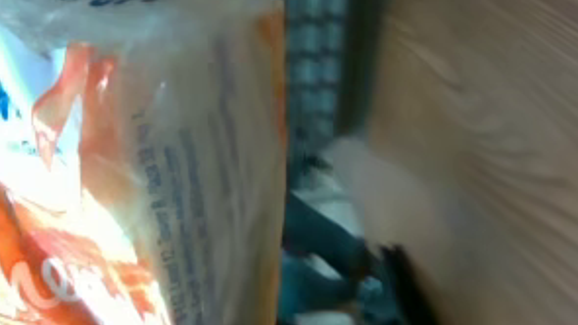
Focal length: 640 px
Comparing the spot at pixel (18, 57) with the spot at pixel (477, 92), the object at greater depth is the spot at pixel (477, 92).
Of the spot at pixel (259, 204) and the spot at pixel (528, 222), the one farther from the camera is the spot at pixel (528, 222).
In this image, the depth of the spot at pixel (439, 241) is roughly 0.534 m.
The segment joining the spot at pixel (153, 288) and the spot at pixel (439, 241) has a length of 0.480 m.
The distance from the camera to the spot at pixel (59, 157) comes out to 0.072 m.
